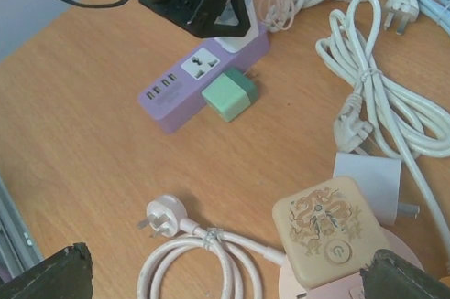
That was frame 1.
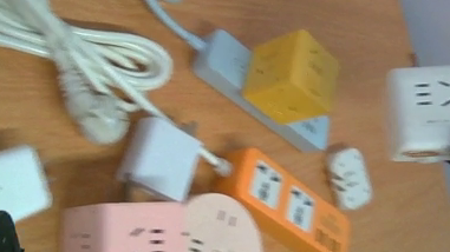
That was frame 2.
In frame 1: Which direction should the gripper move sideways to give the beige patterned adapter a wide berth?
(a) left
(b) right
a

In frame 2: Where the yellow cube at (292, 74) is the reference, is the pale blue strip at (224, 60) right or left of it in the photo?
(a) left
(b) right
a

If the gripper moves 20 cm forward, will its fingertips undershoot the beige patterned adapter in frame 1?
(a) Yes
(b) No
b

